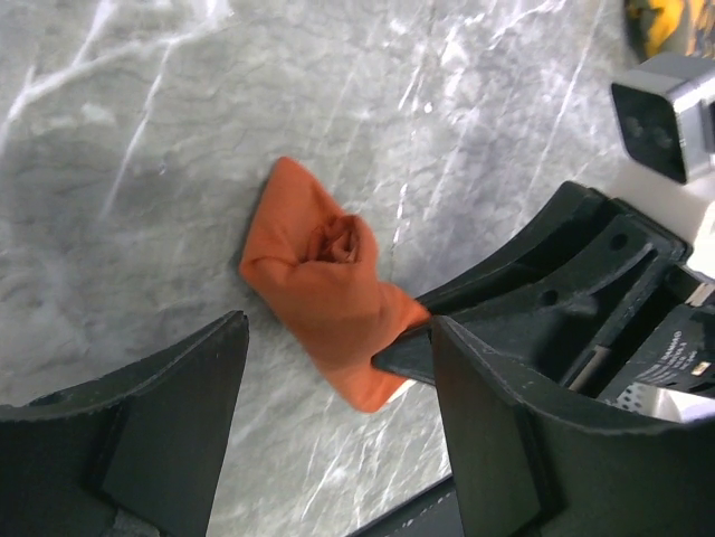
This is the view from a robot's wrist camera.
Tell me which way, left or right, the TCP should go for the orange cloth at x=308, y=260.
Going by the photo, left.
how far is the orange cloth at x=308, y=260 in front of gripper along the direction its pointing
3.7 cm ahead.
